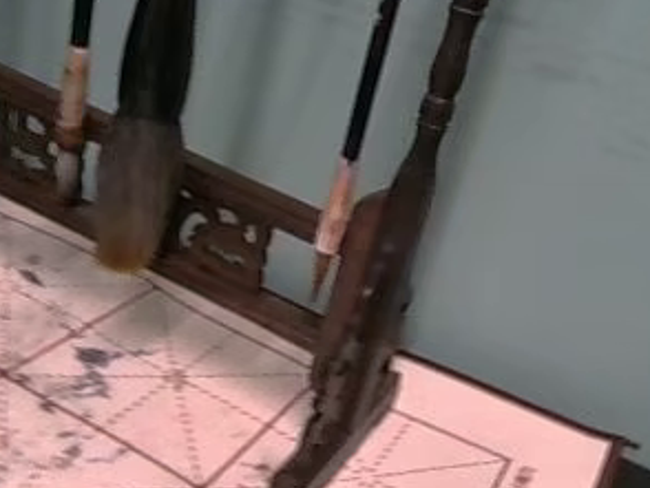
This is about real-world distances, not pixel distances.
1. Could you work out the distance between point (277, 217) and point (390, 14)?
Straight-line distance, point (277, 217) to point (390, 14): 3.7 in.
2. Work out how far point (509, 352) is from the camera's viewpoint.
From where the picture was taken, point (509, 352) is about 17.4 in away.
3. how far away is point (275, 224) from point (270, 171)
The distance of point (270, 171) from point (275, 224) is about 5.1 in.
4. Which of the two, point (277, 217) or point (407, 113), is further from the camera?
Of the pair point (277, 217) and point (407, 113), the one farther out is point (407, 113).
